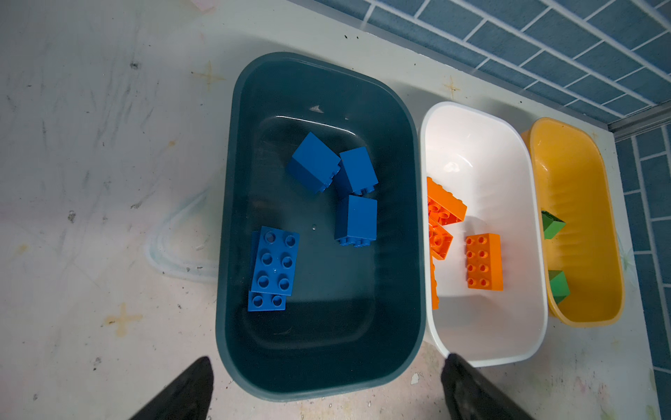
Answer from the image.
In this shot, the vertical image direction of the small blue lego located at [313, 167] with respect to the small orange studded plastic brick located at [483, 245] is up.
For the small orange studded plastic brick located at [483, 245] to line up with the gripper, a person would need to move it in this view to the left.
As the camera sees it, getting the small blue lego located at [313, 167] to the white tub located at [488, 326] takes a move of 8 inches right, 6 inches down and 3 inches forward.
